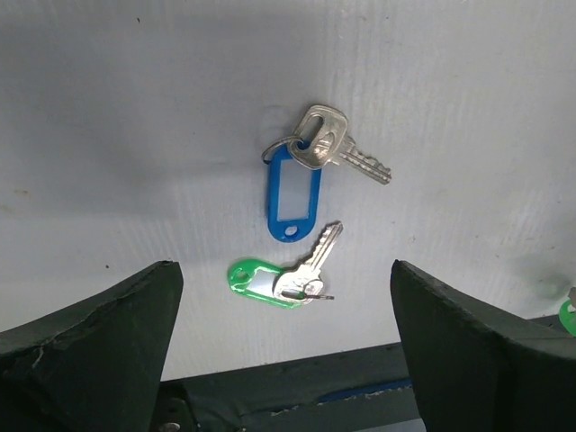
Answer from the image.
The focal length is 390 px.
Prompt: Using screen coordinates where y increases downward, is the dy needed to move a cursor from the green tag at <270, 282> to the blue tag at <294, 189> positive or negative?
Options: negative | positive
Response: negative

Prompt: Suppose you tipped the photo onto its side so its top edge faced right. Which of the green tag at <270, 282> or the blue tag at <294, 189> would sit nearer the left edge?
Options: the blue tag | the green tag
Response: the green tag

